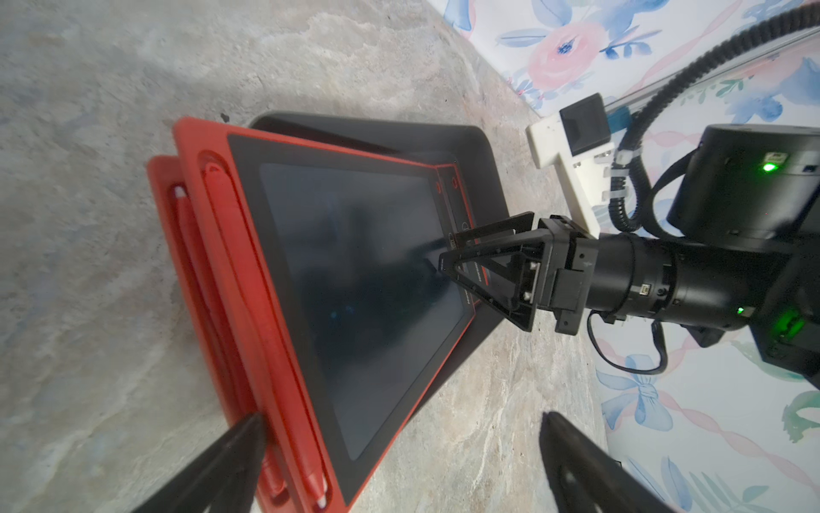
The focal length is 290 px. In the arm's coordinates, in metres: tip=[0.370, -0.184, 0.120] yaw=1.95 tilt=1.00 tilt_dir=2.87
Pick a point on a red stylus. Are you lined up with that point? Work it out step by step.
Red stylus: pixel (232, 225)
Spot straight below the gripper: (348, 408)
Gap right in the image ≈ -0.054 m
Gap up in the image ≈ 0.057 m
Image right, in the arm's axes = (cos(yaw), sin(yaw)) = (cos(1.95), sin(1.95)) = (-0.370, 0.929)
Image up, in the arm's axes = (-sin(yaw), cos(yaw)) = (-0.929, -0.370)
Move = gap right · image right + gap up · image up = -0.054 · (-0.370, 0.929) + 0.057 · (-0.929, -0.370) = (-0.033, -0.071) m
New position = tip + move = (0.370, -0.184) + (-0.033, -0.071) = (0.337, -0.255) m
Length of the move = √((-0.033)² + (-0.071)²) = 0.078 m
Lined up (within 0.02 m)? 0.078 ≥ 0.02, so no
